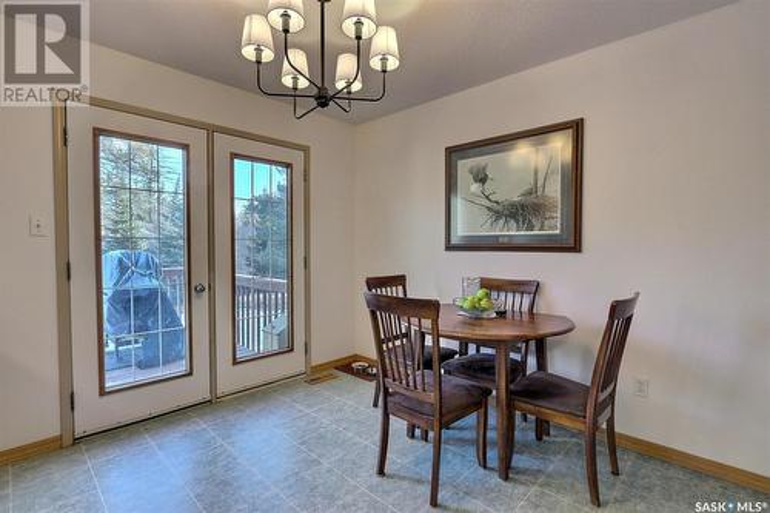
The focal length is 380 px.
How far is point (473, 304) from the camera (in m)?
2.28
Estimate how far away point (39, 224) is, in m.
2.21
